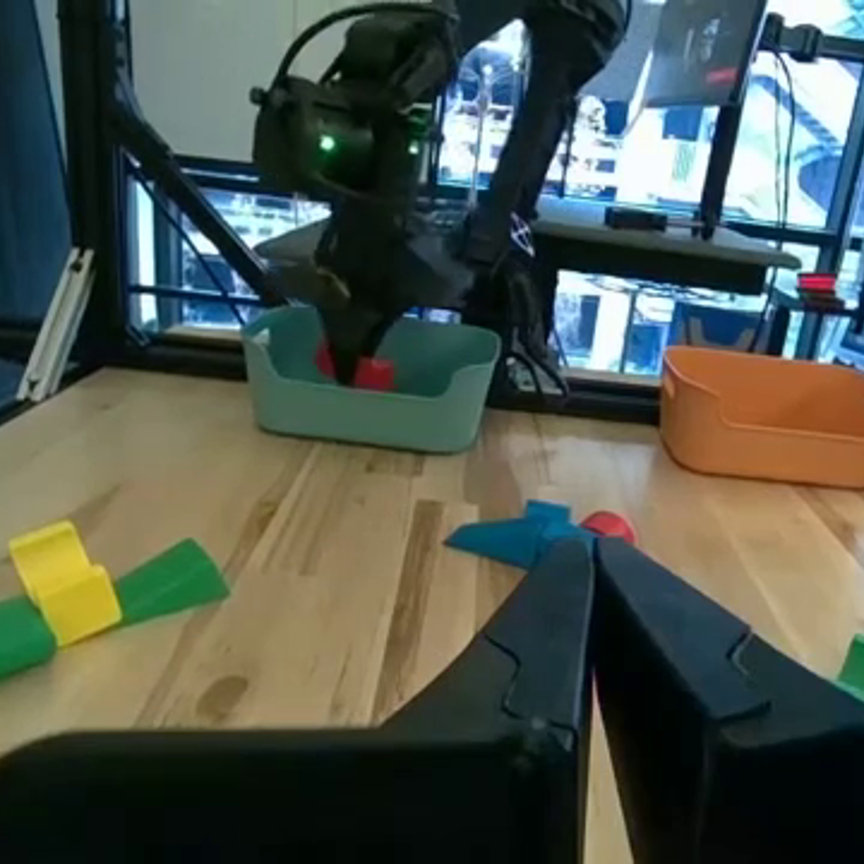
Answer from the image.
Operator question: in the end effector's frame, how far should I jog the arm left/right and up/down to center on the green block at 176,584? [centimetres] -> left by 18.5 cm, down by 15.1 cm
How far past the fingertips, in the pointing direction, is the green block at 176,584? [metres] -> 0.243 m
